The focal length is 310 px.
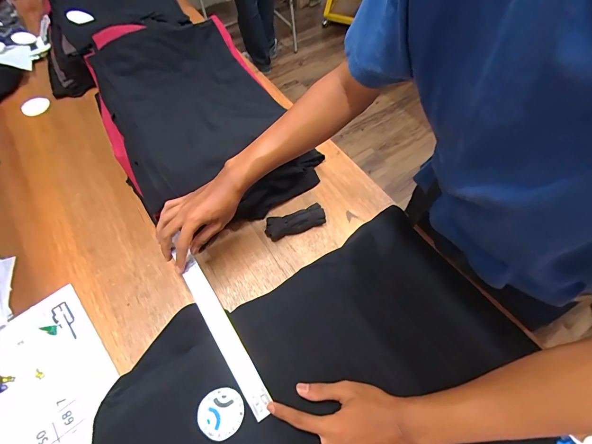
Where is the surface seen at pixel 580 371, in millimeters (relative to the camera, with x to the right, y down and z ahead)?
(271, 143, 292)

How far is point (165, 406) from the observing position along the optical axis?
40.3 centimetres

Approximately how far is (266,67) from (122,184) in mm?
1803

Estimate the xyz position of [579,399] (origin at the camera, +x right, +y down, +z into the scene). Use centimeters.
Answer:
(26.3, 16.5, 28.5)

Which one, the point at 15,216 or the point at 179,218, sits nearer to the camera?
the point at 179,218

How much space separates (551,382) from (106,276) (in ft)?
2.24

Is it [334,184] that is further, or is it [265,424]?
[334,184]

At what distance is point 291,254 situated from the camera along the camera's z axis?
0.63 meters

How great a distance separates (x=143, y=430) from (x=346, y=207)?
527 mm

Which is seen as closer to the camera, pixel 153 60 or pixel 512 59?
pixel 512 59

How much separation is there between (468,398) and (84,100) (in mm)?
1021

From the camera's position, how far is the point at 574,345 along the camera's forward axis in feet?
1.02

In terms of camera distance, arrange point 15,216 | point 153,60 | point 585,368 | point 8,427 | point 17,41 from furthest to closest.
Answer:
point 17,41, point 153,60, point 15,216, point 8,427, point 585,368

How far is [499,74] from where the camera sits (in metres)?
0.28

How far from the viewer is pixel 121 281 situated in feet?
1.93

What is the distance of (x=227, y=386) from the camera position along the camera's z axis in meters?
0.42

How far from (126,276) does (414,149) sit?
1715mm

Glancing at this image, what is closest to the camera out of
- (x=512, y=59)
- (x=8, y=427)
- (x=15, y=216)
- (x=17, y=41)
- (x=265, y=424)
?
(x=512, y=59)

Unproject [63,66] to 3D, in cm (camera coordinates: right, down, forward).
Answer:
(-57.8, -38.7, 76.3)

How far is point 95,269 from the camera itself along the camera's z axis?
0.60 metres

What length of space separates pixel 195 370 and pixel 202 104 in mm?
573

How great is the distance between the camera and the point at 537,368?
1.053ft

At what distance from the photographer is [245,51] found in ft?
7.22
